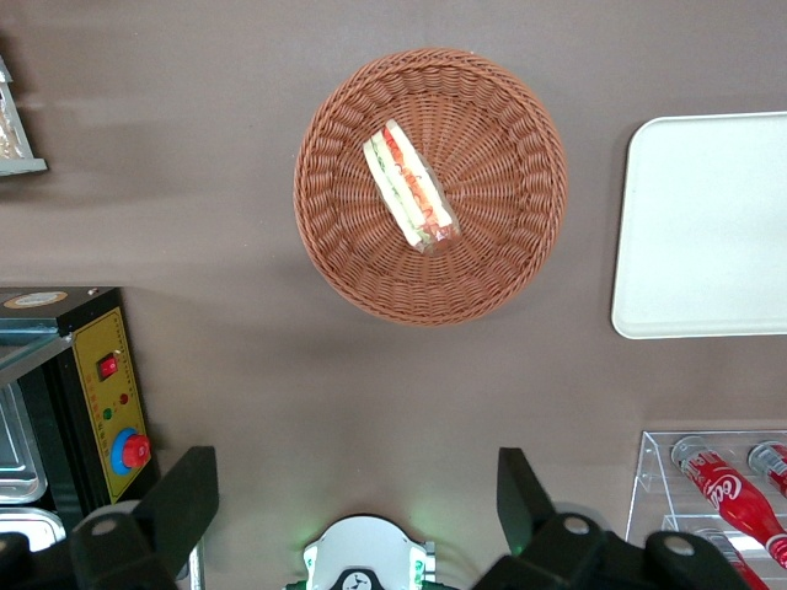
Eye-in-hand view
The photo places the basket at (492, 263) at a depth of 57 cm.
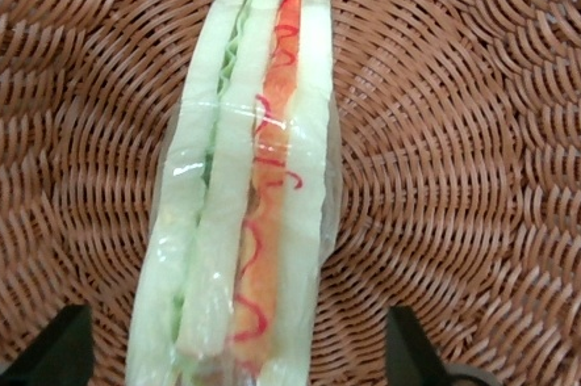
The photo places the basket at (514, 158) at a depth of 23 cm.
